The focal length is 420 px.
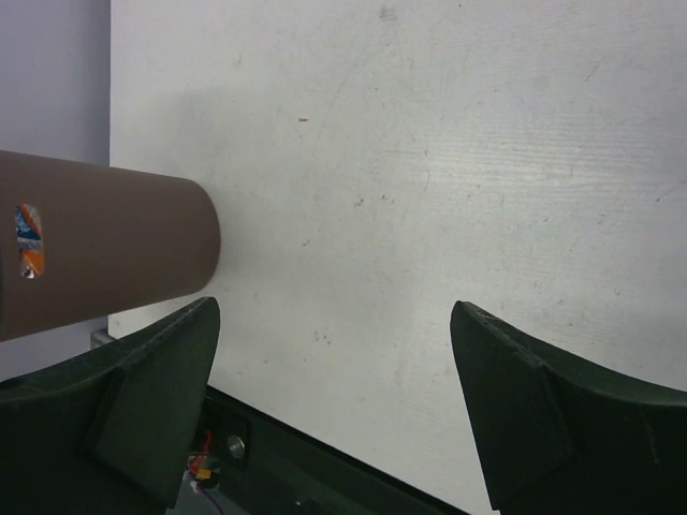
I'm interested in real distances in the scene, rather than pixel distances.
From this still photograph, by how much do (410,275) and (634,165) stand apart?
0.625ft

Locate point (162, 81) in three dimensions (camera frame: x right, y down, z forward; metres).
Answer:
(-0.246, -0.241, 0.577)

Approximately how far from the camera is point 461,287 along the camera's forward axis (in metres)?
0.366

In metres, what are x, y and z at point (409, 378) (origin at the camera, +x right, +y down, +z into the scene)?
(0.065, 0.116, 0.401)

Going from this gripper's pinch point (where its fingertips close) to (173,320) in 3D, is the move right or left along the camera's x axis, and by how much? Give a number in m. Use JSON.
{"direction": "left", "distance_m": 0.044}

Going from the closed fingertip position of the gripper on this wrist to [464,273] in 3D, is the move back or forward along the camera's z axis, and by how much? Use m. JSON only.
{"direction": "forward", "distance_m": 0.214}

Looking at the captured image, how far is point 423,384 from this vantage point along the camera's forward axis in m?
0.393

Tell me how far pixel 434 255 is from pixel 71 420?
0.335 meters

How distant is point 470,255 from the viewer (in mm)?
359

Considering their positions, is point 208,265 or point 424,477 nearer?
point 424,477

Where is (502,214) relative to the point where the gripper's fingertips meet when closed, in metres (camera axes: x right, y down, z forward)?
(0.134, -0.053, 0.193)

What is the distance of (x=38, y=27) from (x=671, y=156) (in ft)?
2.539

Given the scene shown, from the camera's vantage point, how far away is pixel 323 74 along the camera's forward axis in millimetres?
429

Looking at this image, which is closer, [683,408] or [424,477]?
[683,408]

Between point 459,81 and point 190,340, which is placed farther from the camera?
point 459,81

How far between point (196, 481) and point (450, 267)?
0.482 meters

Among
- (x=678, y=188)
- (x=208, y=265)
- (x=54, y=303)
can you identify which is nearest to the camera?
(x=678, y=188)

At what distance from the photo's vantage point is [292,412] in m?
0.488

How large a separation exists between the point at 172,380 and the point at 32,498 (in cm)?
4.5

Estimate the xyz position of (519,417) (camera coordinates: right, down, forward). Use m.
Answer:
(0.039, 0.035, 0.092)

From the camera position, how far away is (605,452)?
0.202ft

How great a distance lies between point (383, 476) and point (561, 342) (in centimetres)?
22.7

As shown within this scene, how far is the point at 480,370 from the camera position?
0.383ft

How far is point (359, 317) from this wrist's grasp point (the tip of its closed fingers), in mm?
282

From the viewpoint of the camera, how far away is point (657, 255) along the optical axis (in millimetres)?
286

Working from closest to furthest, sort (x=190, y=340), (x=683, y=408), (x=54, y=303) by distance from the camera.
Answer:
1. (x=683, y=408)
2. (x=190, y=340)
3. (x=54, y=303)

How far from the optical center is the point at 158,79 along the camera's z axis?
22.89 inches
